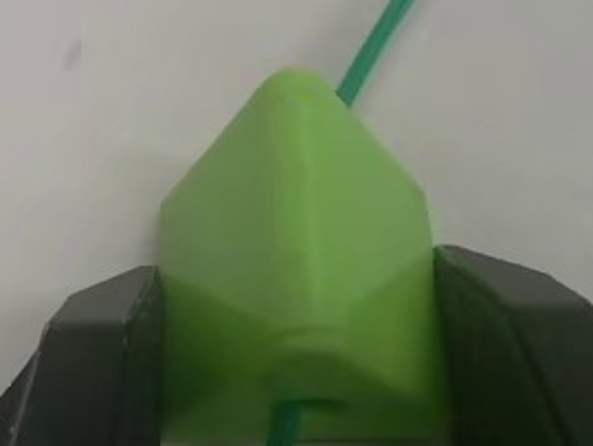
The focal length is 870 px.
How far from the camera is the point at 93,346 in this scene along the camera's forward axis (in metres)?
0.071

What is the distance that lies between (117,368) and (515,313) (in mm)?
33

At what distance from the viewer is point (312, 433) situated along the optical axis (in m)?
0.093

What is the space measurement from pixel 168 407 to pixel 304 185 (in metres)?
0.028

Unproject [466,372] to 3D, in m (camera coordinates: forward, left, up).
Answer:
(0.082, -0.016, -0.014)

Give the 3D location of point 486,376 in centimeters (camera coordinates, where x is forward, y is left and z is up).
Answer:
(7.7, -1.6, -1.3)

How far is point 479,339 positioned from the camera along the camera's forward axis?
7.9 centimetres

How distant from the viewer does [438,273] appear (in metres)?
0.092

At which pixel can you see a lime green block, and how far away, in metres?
(301, 269), 0.080 metres

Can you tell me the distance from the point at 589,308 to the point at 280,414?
0.032 metres

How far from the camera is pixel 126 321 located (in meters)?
0.074

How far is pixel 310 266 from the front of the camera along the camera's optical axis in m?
0.080

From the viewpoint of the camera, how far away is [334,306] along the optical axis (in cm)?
7.8

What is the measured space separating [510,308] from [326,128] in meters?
0.025

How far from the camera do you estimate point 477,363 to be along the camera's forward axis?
80mm
